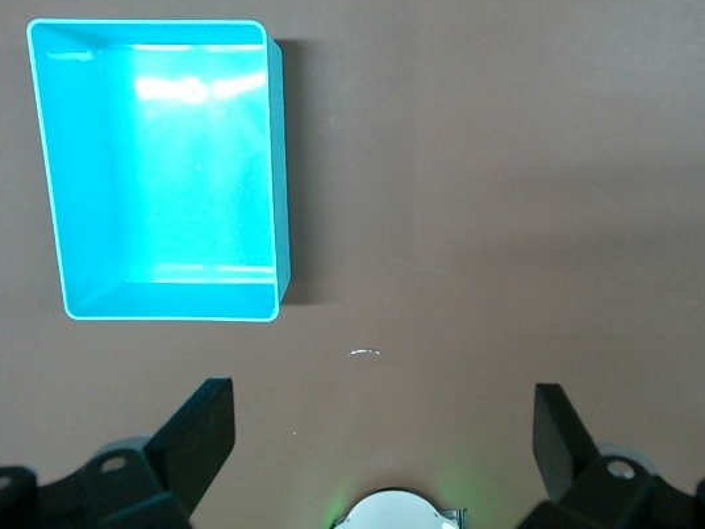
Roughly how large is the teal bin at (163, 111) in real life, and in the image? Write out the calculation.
True size ≈ 32.5 cm
Opposite edges: (153, 21), (165, 319)
Apparent size = √((165 - 153)² + (319 - 21)²) = 298 px
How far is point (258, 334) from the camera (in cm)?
68.2
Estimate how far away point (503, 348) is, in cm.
69.1
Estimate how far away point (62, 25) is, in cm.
51.6
